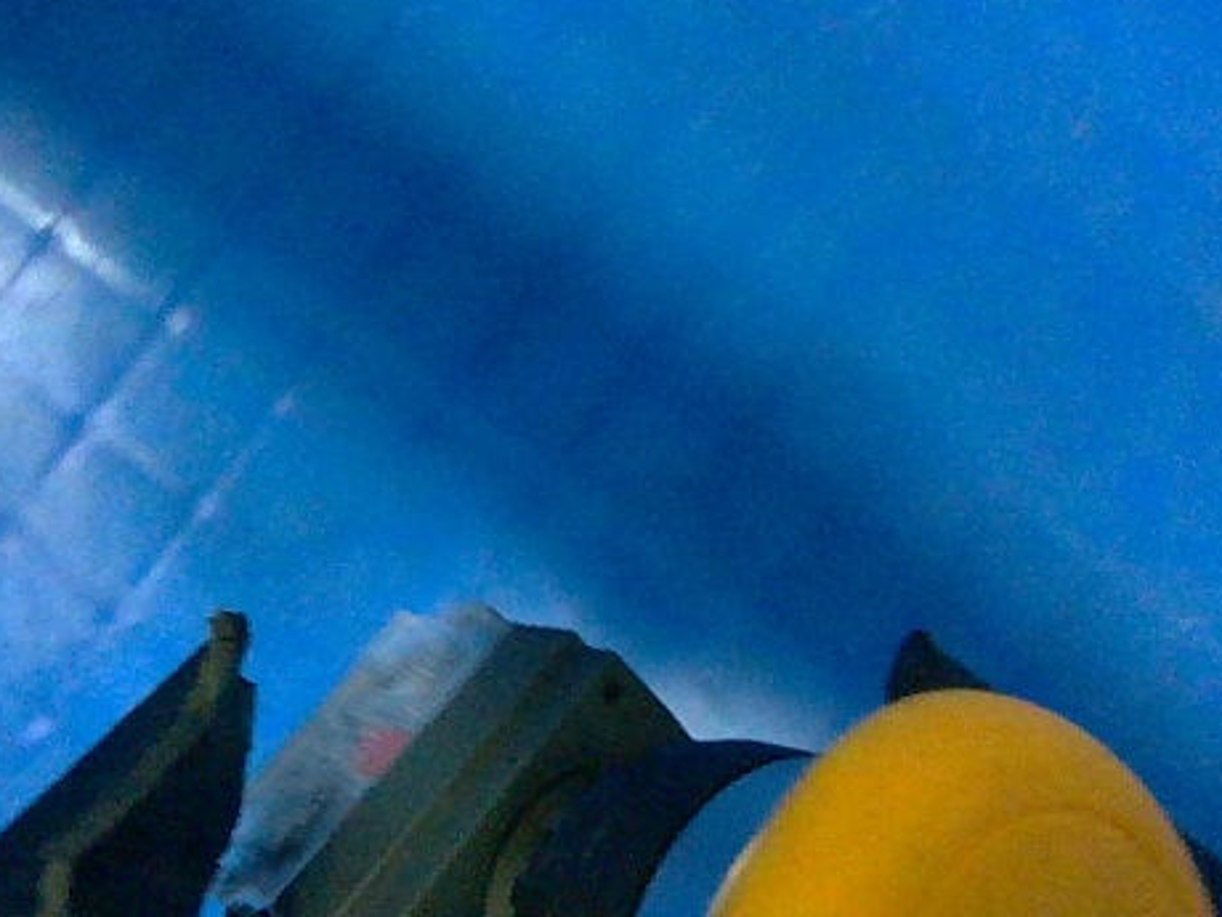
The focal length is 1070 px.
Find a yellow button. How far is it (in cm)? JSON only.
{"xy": [960, 889], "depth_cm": 6.3}
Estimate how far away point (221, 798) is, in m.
0.091
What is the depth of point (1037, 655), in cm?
18.6
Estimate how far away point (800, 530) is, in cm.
18.3
